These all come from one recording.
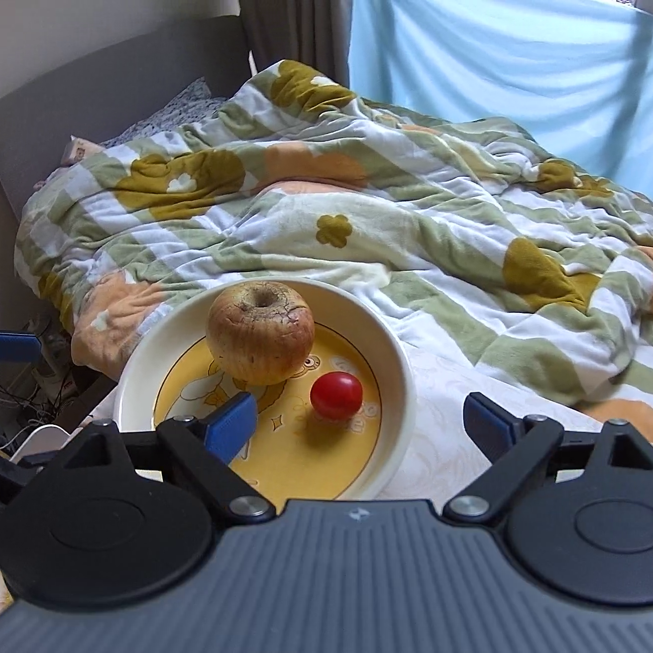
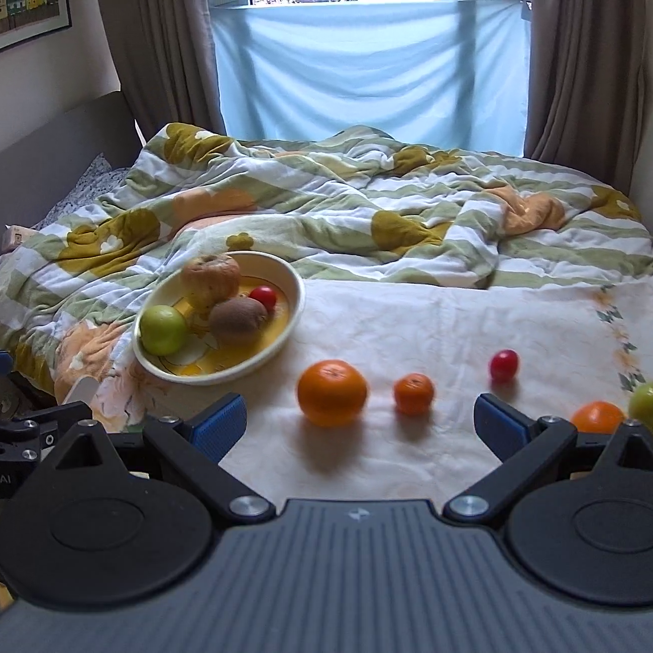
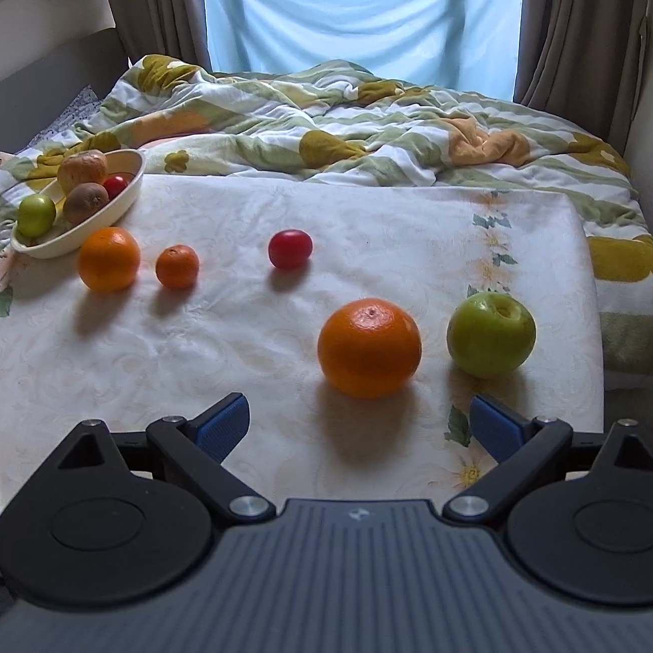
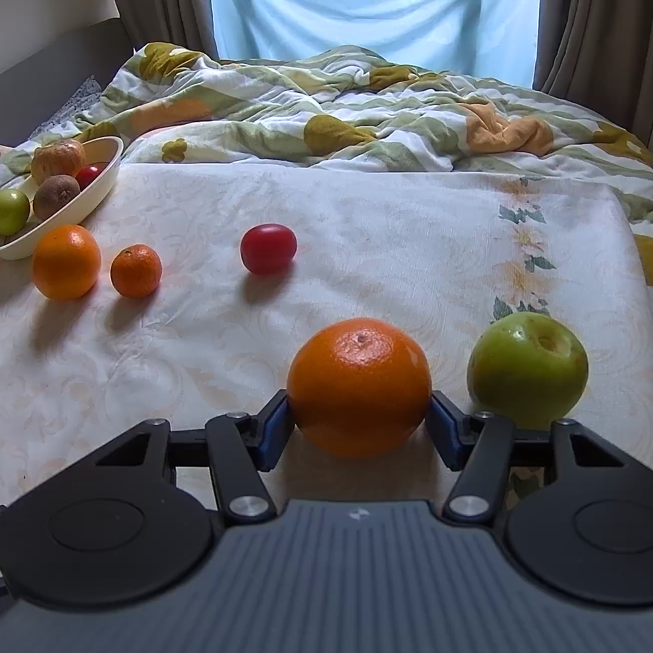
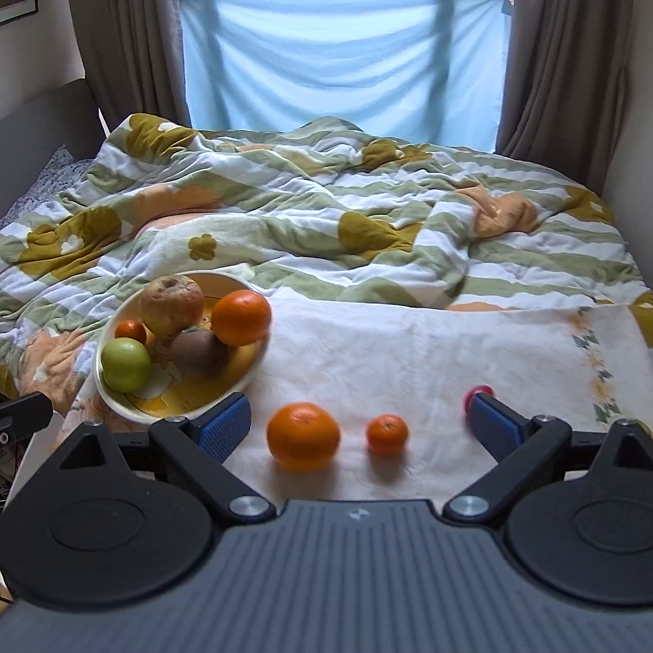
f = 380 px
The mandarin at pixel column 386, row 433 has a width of 0.035 meters.
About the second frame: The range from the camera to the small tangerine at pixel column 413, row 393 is 0.296 meters.
